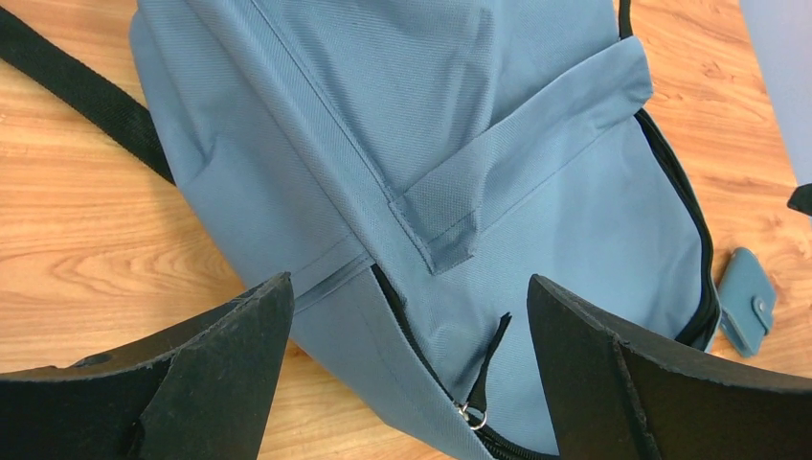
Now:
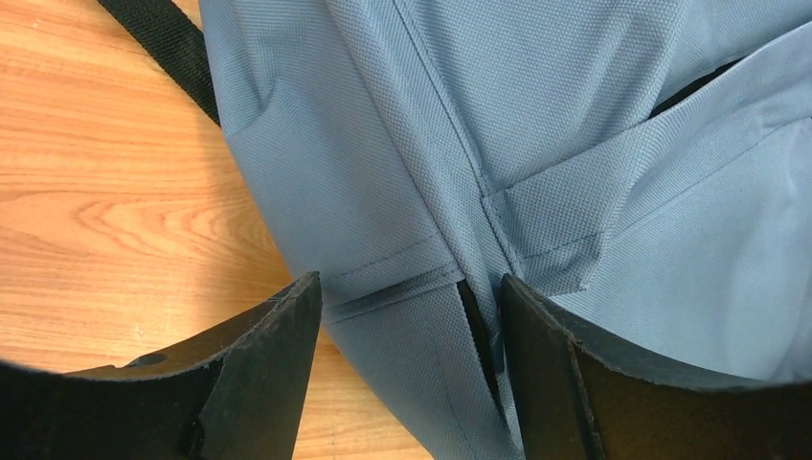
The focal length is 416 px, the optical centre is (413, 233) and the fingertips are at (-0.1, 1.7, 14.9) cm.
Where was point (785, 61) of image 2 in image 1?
[588, 81]
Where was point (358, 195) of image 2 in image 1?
[289, 215]
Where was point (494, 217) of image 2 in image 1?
[400, 215]
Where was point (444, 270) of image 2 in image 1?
[360, 259]
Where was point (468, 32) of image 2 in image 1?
[358, 85]
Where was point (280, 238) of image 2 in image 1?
[232, 261]
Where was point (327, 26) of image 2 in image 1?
[251, 93]
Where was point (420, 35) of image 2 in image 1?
[324, 92]
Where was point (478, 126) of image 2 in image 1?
[376, 150]
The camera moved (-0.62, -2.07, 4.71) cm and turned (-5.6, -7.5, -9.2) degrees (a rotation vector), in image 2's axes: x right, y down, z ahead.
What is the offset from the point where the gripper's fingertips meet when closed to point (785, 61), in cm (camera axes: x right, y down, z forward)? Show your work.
In image 1: (588, 81)
Lens distortion: small
Corrected for the turn = (588, 81) rotated by (5.6, 7.5, 9.2) degrees = (694, 59)
Shift in x = 694 - 785 = -91 px
Pixels from centre = 694 - 413 = 281 px
Depth = (focal length * move right - pixels from centre * move ahead) / shift = (416 * (-0.62) - 281 * 4.71) / (-91) = (-257.92 - 1323.51) / (-91) = -1581.43 / (-91) = 17.4 cm
Right of the camera ~ 15.8 cm
Down from the camera ~ -7.3 cm
From the fingertips = (right, down, depth) - fingertips = (15.8, -7.3, 17.4) - (-0.1, 1.7, 14.9) = (15.9, -9.0, 2.5) cm
Is that point where the fingertips would close? no
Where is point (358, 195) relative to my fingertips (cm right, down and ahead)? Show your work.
In image 1: (289, 215)
Lens distortion: small
Corrected for the turn = (289, 215) rotated by (5.6, 7.5, 9.2) degrees = (353, 160)
Shift in y = 160 - 195 = -35 px
Pixels from centre = 160 - 233 = -73 px
Depth = (focal length * move down - pixels from centre * move ahead) / shift = (416 * (-2.07) - (-73) * 4.71) / (-35) = (-861.12 - (-343.83)) / (-35) = -517.29 / (-35) = 14.8 cm
Right of the camera = (x - centre x) * depth / focal length = (358 - 413) * 14.8 / 416 = -2.0 cm
Down from the camera = (y - centre y) * depth / focal length = (195 - 233) * 14.8 / 416 = -1.4 cm
From the fingertips = (right, down, depth) - fingertips = (-2.0, -1.4, 14.8) - (-0.1, 1.7, 14.9) = (-1.9, -3.1, -0.1) cm
Is that point where the fingertips would close? no
